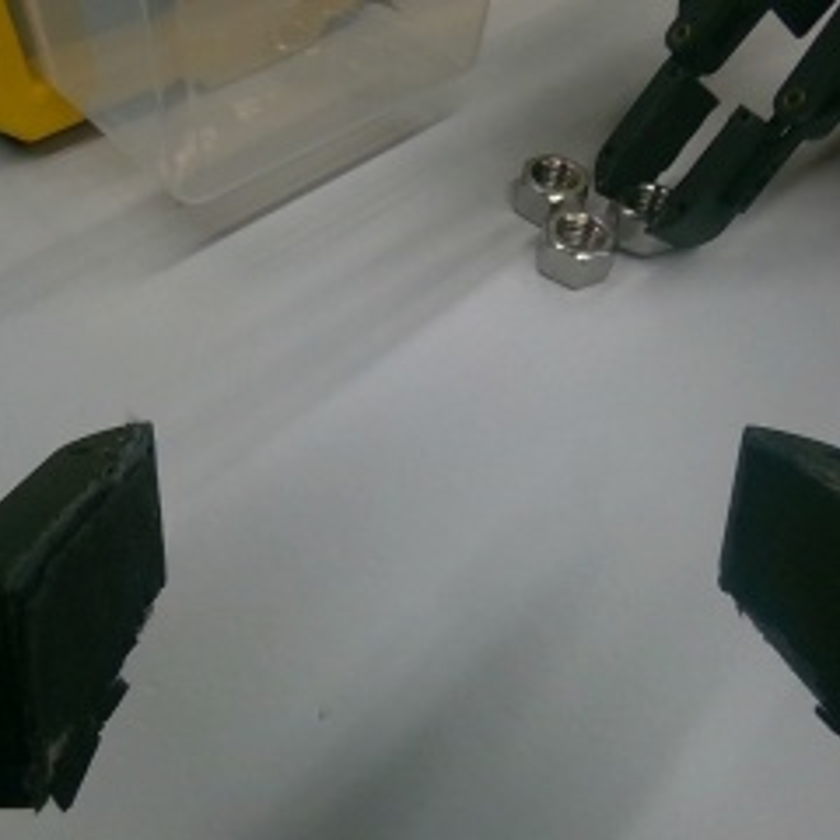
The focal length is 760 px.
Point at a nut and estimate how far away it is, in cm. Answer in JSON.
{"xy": [551, 183], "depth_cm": 24.5}
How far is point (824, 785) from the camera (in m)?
0.154
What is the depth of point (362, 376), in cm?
20.9
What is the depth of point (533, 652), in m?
0.167
